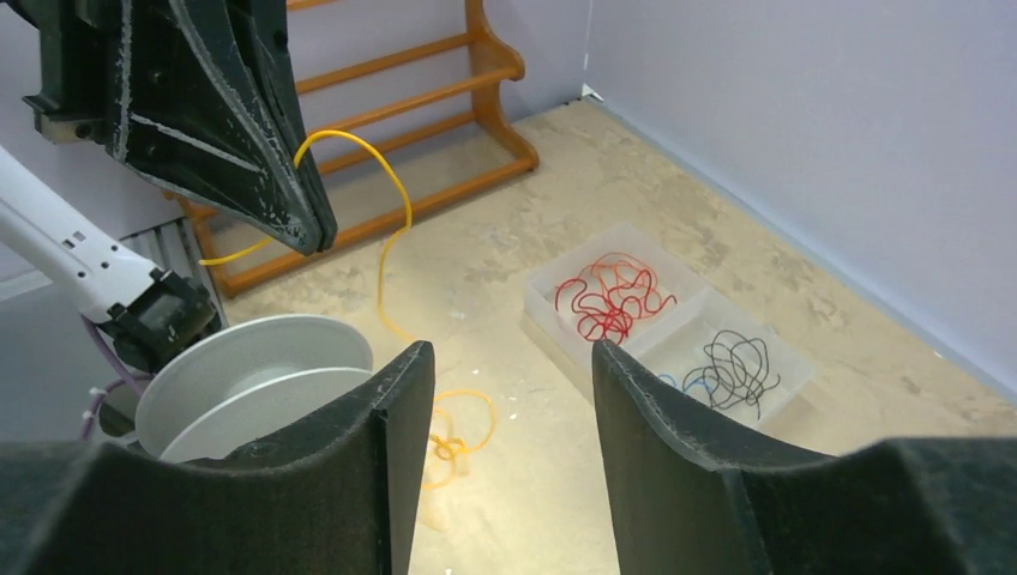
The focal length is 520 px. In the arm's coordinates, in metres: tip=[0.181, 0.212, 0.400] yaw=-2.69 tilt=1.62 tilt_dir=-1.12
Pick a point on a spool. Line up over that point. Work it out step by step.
Spool: at (210, 422)
Where the gripper would land: below the picture
Error right in the picture ≈ -0.215 m
Error up in the picture ≈ 0.086 m
Picture right, in the arm's axes = (cos(yaw), sin(yaw)) = (cos(-2.69), sin(-2.69)) = (-0.900, -0.436)
Picture up, in the arm's axes = (-sin(yaw), cos(yaw)) = (0.436, -0.900)
Move = error right × picture right + error up × picture up = -0.215 × (-0.900, -0.436) + 0.086 × (0.436, -0.900) = (0.231, 0.016) m
New position = tip + move = (0.181, 0.212) + (0.231, 0.016) = (0.412, 0.228) m
Distance to move = √(0.231² + 0.016²) = 0.232 m
Lined up to begin with (within 0.02 m)? 0.232 ≥ 0.02, so no
